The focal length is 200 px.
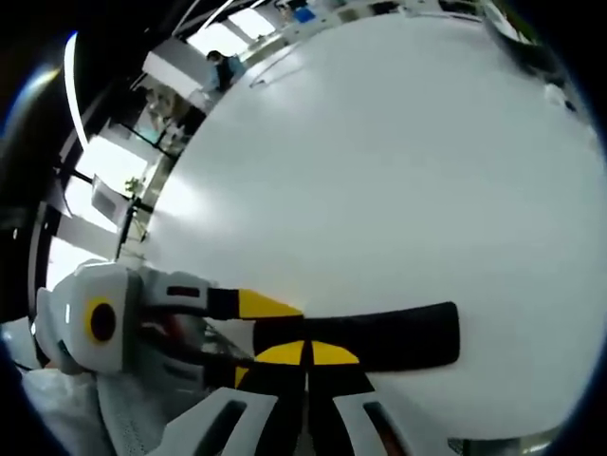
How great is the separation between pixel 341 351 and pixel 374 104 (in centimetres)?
25.3

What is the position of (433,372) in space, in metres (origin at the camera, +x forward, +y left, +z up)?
(0.088, -0.081, -0.080)

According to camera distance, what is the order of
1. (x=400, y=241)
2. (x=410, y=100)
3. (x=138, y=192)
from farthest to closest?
(x=138, y=192), (x=410, y=100), (x=400, y=241)

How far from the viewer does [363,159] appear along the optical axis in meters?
0.171

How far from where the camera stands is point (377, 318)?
116 mm

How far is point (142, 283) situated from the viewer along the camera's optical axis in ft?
0.363

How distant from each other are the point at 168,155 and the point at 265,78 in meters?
1.669

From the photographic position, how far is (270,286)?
182 millimetres

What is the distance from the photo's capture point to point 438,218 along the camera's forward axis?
0.389ft

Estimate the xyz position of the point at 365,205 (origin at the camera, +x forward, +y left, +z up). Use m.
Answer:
(0.155, -0.049, 0.032)

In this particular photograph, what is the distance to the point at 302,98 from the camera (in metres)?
0.283

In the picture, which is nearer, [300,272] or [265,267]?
[300,272]

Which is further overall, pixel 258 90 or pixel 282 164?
pixel 258 90

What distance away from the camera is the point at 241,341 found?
0.179 m

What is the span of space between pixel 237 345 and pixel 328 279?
0.120m

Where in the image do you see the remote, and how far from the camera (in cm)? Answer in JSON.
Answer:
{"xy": [389, 333], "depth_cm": 10.8}

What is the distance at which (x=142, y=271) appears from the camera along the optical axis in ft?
0.380

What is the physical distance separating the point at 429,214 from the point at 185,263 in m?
0.353
